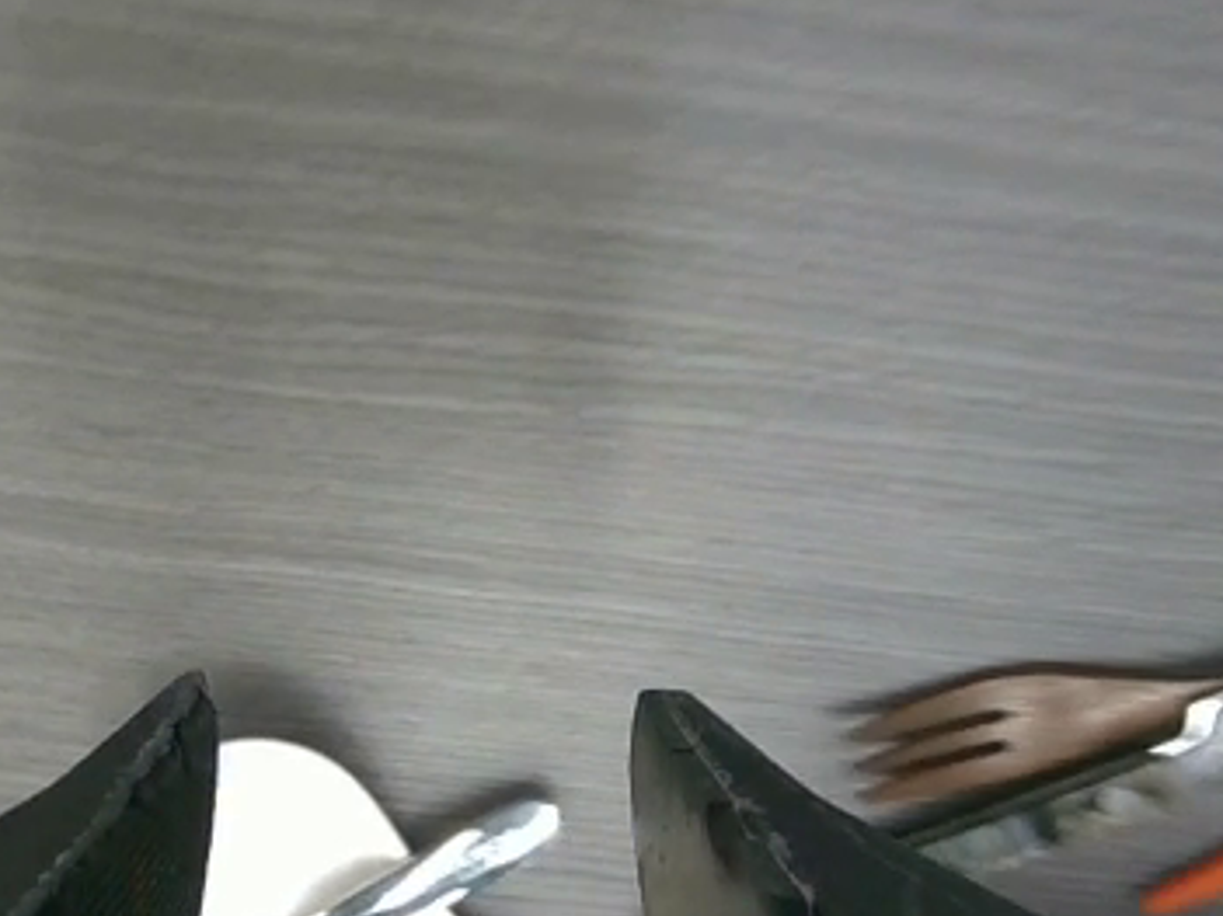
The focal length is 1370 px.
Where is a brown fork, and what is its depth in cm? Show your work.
Pixel: (994, 729)
Edges: (1032, 667), (1056, 769)
Size in pixels = √((1056 − 1032)² + (769 − 667)²) = 105 px
Actual size ≈ 2.2 cm
Depth = focal length × actual size ÷ size in pixels = 1370 × 2.2 ÷ 105 = 28.7 cm
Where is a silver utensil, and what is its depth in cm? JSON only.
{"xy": [489, 848], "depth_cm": 27.7}
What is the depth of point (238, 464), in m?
0.265
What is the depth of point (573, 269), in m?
0.256
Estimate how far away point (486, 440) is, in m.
0.265
